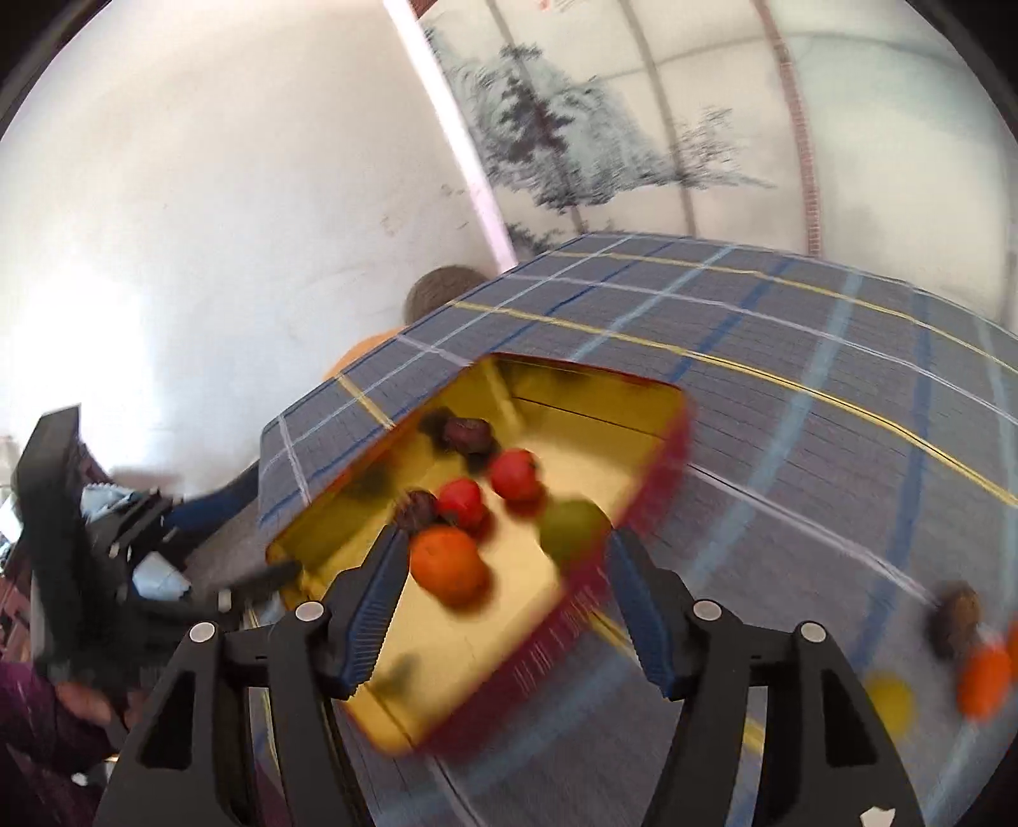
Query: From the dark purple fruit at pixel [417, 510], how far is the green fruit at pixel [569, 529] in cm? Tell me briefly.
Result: Roughly 9.9 cm in a straight line.
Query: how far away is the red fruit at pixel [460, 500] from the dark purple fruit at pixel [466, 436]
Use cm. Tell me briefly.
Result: Around 6.3 cm.
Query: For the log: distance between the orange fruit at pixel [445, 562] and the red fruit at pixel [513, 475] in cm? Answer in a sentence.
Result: They're about 6.7 cm apart.
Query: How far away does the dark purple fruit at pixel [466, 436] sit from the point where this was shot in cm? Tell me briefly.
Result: Close to 28.0 cm.
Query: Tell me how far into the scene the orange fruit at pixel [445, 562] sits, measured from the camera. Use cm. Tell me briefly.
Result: Roughly 19.4 cm from the viewpoint.
